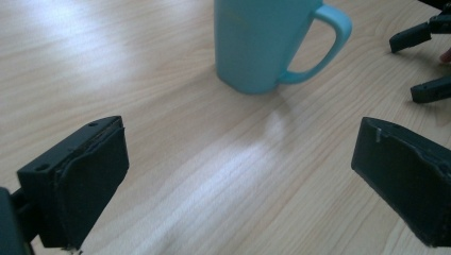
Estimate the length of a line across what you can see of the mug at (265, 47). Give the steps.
Real size ≈ 10.5 cm
Edges: (215, 47), (341, 47)
Size in pixels = 341 - 215 = 126 px
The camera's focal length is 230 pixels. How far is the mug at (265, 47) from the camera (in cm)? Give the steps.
Depth = focal length * real size / size in pixels = 230 * 10.5 / 126 = 19.2 cm
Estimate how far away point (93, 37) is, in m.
0.26
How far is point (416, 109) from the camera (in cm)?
24.7
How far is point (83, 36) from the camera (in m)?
0.26
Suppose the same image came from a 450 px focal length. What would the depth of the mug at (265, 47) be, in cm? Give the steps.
Depth = focal length * real size / size in pixels = 450 * 10.5 / 126 = 37.5 cm
